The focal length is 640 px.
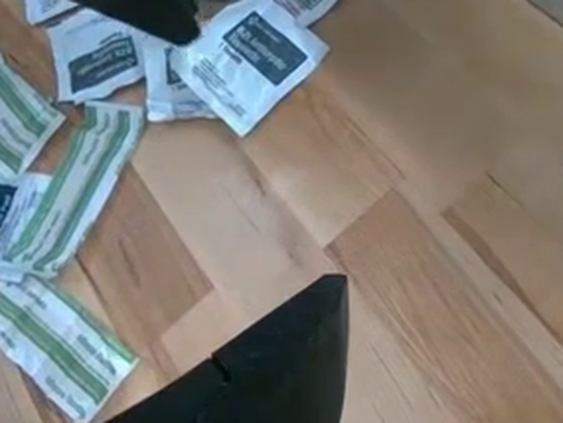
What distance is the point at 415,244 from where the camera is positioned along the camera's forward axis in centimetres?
24.2

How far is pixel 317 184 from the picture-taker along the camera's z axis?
0.878 ft

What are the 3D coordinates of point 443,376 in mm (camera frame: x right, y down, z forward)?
(58, 59, 223)

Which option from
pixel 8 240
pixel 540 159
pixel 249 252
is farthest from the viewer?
pixel 8 240

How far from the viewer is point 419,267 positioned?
0.239 meters

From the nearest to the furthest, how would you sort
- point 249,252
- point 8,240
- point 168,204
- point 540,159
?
1. point 540,159
2. point 249,252
3. point 168,204
4. point 8,240

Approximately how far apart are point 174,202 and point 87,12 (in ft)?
0.408

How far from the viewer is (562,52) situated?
240 mm

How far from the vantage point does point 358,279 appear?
0.813 feet

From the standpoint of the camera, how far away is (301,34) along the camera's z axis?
0.957ft

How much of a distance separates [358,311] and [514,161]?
0.083 m

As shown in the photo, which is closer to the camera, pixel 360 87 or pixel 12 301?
pixel 360 87

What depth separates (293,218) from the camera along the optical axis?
26.7 centimetres

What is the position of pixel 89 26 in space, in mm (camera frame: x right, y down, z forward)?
(-95, -94, 345)

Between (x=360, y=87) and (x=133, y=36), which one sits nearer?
(x=360, y=87)

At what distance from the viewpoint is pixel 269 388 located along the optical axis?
69mm

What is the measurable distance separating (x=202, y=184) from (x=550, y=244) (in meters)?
0.150

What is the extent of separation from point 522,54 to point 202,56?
14.2 centimetres

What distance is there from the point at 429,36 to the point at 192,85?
0.108 m

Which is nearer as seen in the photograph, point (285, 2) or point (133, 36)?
point (285, 2)

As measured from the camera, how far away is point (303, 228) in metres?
0.264

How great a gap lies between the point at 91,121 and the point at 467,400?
0.709ft

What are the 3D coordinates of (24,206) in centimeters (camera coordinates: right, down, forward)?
(-11.6, -0.3, 32.4)
